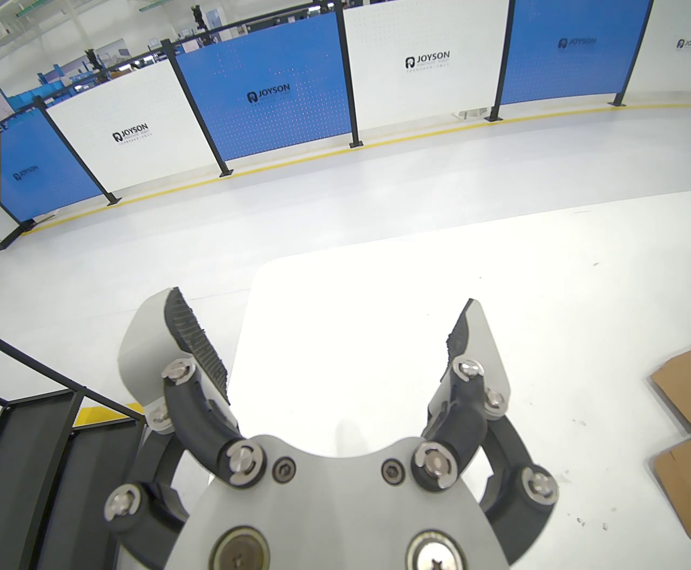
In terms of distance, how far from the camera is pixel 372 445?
265mm

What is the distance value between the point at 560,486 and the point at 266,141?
9.655 feet

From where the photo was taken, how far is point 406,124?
2.577 meters

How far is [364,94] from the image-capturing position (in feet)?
7.519

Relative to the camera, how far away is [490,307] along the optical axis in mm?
353

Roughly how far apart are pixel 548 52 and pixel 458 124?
967 mm

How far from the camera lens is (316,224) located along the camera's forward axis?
182.0cm

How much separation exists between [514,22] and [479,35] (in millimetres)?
328

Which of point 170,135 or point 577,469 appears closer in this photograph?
point 577,469

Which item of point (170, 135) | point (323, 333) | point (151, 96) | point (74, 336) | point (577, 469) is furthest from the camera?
point (170, 135)

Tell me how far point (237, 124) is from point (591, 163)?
292.1 cm

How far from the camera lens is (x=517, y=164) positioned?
1892 mm

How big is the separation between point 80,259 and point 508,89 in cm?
427.1

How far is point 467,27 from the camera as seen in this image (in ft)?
6.552

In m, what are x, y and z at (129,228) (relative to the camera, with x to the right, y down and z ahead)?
(-1.910, -0.593, 2.299)

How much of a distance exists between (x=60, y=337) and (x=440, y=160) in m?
3.048

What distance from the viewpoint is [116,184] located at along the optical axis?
98.53 inches

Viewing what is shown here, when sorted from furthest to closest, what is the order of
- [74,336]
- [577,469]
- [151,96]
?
[151,96] → [74,336] → [577,469]

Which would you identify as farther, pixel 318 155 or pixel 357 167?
pixel 318 155

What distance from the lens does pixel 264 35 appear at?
1.907 meters

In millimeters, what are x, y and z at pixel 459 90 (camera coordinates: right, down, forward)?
(1172, -1924, 2351)

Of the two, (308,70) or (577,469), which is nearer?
(577,469)

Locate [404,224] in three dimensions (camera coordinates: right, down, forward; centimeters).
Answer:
(43.3, -43.5, 164.9)
